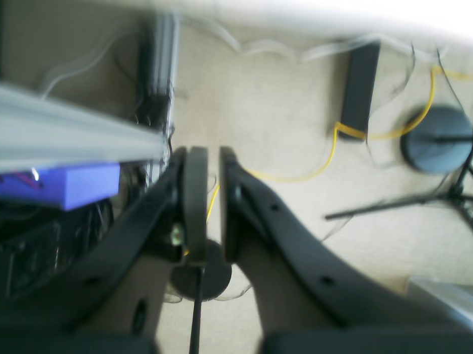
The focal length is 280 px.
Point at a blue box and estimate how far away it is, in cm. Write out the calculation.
Pixel: (55, 185)
Opposite edges: (45, 169), (48, 205)
Apparent size = √((48 - 45)² + (205 - 169)²) = 36 px
Physical size ≈ 3.4 cm
Distance = focal length · physical size / apparent size = 280 · 3.4 / 36 = 26.4 cm
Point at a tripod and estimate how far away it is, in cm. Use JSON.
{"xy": [457, 195], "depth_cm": 92.9}
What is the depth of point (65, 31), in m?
0.846
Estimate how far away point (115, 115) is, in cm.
87.5
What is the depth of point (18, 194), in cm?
25.8
